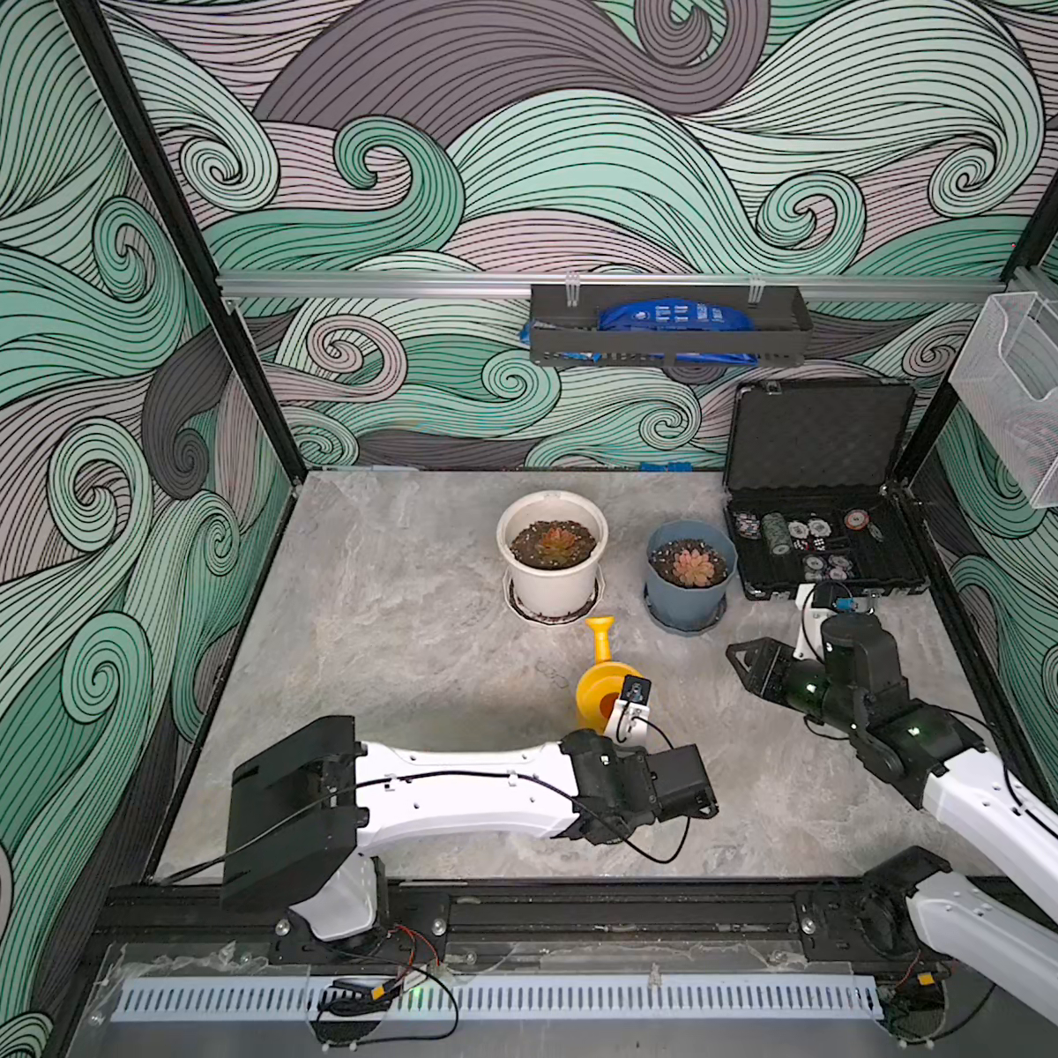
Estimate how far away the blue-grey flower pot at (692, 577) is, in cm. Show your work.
Edges: (692, 521), (692, 633)
True size ≈ 17.5 cm
Size in pixels = 633 - 521 = 112 px
Focal length ≈ 640 px
Distance from the camera = focal length · true size / size in pixels = 640 · 17.5 / 112 = 100.0 cm
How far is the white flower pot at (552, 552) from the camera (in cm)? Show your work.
Edges: (552, 491), (552, 614)
True size ≈ 19.5 cm
Size in pixels = 614 - 491 = 123 px
Distance from the camera = focal length · true size / size in pixels = 640 · 19.5 / 123 = 101.5 cm
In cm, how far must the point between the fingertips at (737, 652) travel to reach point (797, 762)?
20.0
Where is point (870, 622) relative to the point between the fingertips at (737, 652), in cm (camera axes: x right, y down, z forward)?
8.7, -6.7, -18.0
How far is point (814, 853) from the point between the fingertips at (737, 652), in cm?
26.6
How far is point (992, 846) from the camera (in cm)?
50.9
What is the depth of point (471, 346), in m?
1.07
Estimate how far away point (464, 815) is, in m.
0.47
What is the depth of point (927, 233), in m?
0.93
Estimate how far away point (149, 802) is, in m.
0.84
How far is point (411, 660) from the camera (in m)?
0.97
